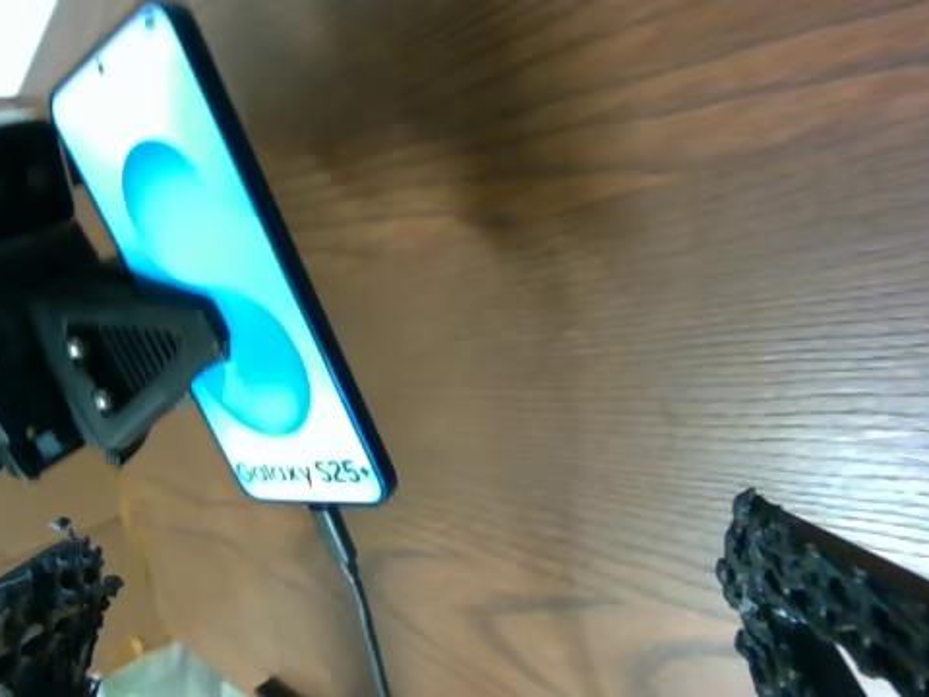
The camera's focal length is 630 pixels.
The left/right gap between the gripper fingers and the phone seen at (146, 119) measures 6.9 centimeters to the left.
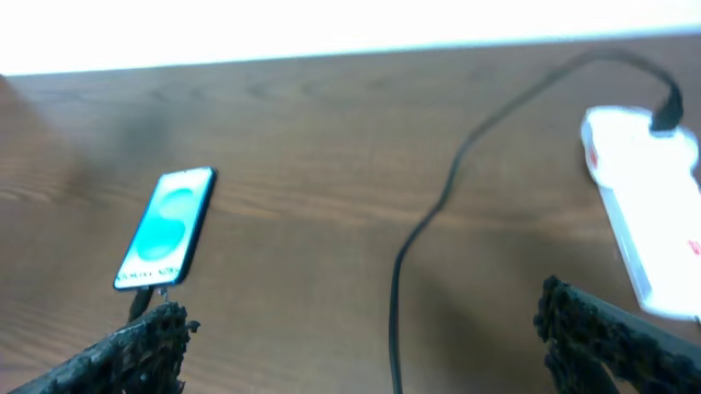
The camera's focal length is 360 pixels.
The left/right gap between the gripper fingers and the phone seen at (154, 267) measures 19.3 centimeters to the left.
